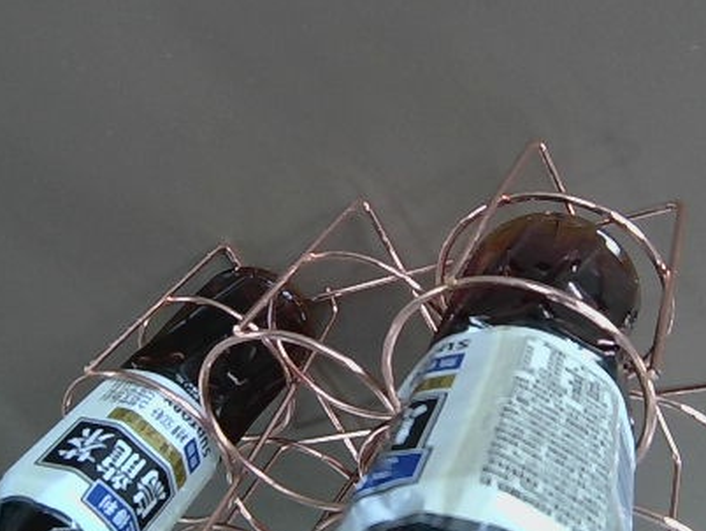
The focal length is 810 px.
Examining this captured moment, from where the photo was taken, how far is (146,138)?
370 mm

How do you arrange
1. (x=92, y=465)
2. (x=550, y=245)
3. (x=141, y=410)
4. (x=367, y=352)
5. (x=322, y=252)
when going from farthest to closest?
(x=367, y=352), (x=322, y=252), (x=141, y=410), (x=92, y=465), (x=550, y=245)

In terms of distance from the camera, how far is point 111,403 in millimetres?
317

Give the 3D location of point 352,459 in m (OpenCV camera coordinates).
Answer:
(0.000, 0.107, 0.446)

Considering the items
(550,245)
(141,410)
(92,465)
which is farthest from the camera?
(141,410)

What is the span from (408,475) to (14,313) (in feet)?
1.111

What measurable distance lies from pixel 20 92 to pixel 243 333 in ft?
0.513

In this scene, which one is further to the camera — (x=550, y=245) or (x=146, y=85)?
(x=146, y=85)

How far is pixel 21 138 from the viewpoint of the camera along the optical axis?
0.387 m

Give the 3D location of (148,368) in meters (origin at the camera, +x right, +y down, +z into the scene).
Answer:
(-0.084, 0.042, 0.333)

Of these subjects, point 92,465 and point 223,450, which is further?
point 223,450

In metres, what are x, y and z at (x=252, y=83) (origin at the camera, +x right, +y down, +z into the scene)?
(-0.042, -0.076, 0.342)

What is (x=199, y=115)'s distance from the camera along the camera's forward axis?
1.168 ft

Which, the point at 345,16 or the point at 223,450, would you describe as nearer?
the point at 345,16

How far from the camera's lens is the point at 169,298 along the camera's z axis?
406mm

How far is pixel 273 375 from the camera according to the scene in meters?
0.365

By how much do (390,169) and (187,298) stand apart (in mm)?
115

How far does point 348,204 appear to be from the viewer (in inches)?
14.25

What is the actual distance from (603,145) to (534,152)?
0.026m

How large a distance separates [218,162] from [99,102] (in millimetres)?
59

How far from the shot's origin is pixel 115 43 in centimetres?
34.8

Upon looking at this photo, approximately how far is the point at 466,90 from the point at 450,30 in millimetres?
24

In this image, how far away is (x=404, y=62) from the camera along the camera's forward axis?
0.321m
